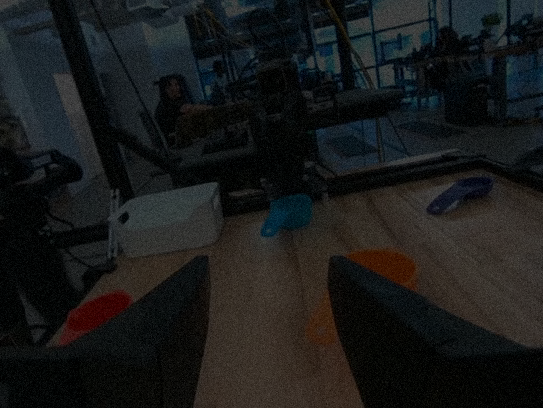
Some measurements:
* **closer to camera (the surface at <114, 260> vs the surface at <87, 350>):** The surface at <87, 350>
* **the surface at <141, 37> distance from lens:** 441 cm
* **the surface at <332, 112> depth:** 59 cm
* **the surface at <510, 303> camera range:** 38 cm
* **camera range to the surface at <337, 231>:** 60 cm
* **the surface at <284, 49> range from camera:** 63 cm
